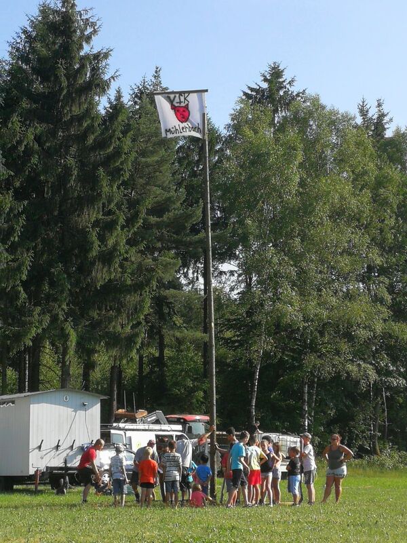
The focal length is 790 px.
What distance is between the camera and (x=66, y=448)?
25.5 meters

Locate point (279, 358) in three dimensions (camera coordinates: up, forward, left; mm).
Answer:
(-4490, 40781, -3896)

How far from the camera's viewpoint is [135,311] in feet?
112

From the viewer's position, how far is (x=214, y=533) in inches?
477

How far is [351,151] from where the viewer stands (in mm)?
41812

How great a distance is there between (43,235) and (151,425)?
387 inches

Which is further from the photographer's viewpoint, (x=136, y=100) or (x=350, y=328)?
(x=136, y=100)

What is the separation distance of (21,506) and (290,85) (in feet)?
112

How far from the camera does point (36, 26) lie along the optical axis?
35.0 m

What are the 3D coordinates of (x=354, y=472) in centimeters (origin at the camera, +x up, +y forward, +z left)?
(-948, 3731, -711)

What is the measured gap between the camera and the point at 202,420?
3344 cm

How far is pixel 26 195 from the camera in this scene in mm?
33906

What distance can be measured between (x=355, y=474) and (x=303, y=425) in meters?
3.32

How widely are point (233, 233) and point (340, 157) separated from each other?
7033 millimetres

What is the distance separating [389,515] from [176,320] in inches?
1116

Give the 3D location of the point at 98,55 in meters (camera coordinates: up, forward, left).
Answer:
(9.53, 34.91, 4.62)

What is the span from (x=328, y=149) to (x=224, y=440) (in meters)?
16.5

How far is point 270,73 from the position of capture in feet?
154

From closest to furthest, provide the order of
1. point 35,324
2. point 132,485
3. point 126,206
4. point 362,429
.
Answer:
point 132,485
point 35,324
point 126,206
point 362,429

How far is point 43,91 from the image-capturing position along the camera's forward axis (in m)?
34.2

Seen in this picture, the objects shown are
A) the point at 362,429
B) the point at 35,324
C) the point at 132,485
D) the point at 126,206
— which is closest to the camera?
the point at 132,485

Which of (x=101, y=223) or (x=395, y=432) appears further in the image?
(x=395, y=432)

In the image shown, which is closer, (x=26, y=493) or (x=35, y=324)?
(x=26, y=493)
